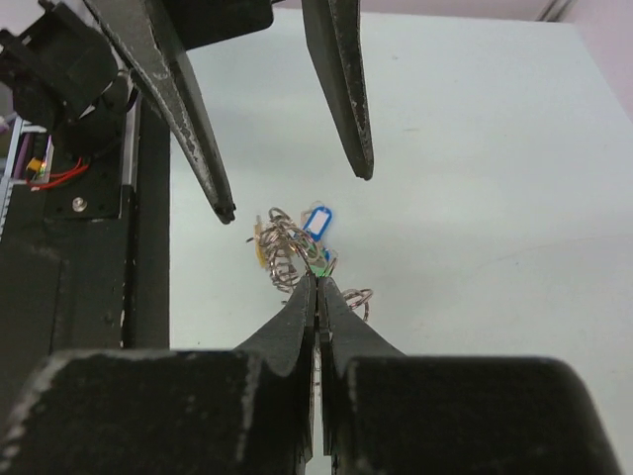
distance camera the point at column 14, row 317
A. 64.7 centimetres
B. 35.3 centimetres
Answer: B.
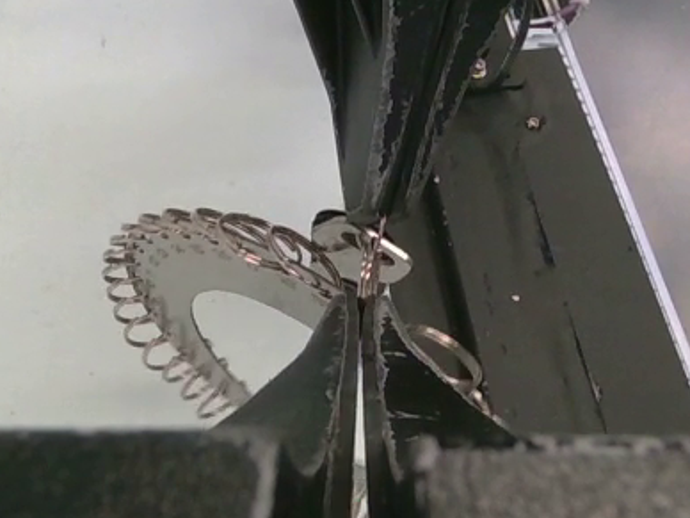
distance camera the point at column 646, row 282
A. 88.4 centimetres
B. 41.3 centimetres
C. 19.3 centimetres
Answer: B.
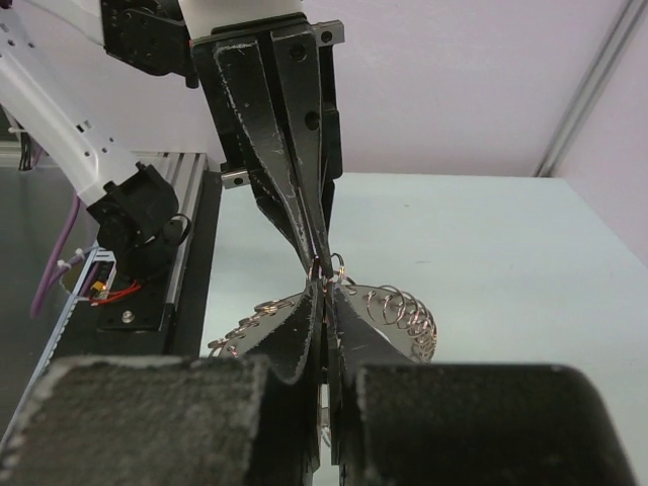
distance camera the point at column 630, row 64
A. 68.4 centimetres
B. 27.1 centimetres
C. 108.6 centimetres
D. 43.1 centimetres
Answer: A.
